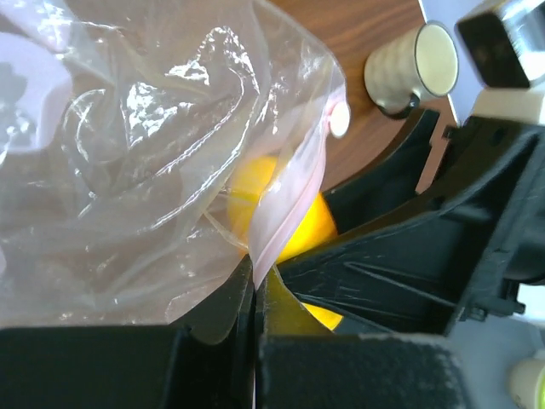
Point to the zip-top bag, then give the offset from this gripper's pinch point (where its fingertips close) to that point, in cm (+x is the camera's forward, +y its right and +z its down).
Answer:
(127,170), offset (13.9, -12.3, -5.6)

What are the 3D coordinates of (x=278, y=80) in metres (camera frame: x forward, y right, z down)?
(0.283, 0.000, -0.108)

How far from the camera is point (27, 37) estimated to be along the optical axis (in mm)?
258

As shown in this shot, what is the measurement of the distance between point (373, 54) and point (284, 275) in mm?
398

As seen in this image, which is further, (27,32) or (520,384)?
(520,384)

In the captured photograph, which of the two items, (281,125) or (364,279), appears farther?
(281,125)

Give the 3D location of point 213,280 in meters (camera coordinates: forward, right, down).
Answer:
(0.270, -0.053, 0.060)

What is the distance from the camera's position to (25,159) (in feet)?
0.853

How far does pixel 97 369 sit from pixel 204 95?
285 millimetres

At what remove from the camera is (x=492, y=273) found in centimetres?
13.8

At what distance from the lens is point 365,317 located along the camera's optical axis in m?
0.155

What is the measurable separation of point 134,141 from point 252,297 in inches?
9.36

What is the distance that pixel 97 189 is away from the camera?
0.927 feet

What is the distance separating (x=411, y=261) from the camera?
14.7cm

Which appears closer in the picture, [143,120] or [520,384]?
[143,120]

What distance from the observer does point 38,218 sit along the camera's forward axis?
0.266 meters

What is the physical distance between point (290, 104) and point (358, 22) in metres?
0.262

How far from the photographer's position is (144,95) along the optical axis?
0.294 m

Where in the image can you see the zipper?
(290, 200)
